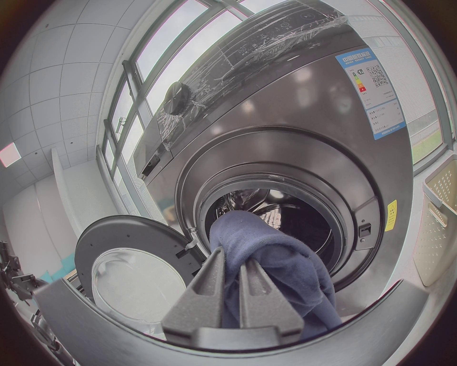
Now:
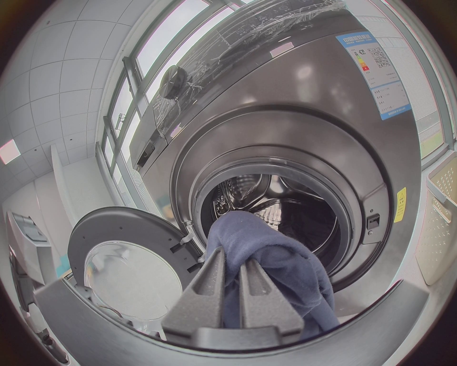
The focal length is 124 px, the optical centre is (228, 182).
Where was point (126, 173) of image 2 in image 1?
[126, 175]
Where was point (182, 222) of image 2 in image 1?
[186, 229]
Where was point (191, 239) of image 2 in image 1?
[195, 245]
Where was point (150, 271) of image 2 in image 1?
[157, 275]
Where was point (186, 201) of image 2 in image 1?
[190, 210]
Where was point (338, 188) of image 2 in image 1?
[331, 201]
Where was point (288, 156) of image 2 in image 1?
[285, 173]
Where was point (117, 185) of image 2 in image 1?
[118, 188]
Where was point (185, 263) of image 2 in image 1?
[189, 268]
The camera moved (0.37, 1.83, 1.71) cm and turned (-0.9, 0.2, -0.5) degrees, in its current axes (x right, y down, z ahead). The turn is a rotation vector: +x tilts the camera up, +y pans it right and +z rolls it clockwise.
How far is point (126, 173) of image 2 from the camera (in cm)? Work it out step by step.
In image 1: (126, 175)
Lens distortion: too large to triangulate
Estimated depth ≈ 211.2 cm
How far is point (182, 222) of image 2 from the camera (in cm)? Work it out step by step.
In image 1: (186, 229)
Lens distortion: small
Without the rotation = (186, 229) rotated by (0.9, -0.2, 0.5) degrees = (185, 226)
Parallax in y = 226 - 222 = 4 px, too small to triangulate
Estimated depth ≈ 32.2 cm
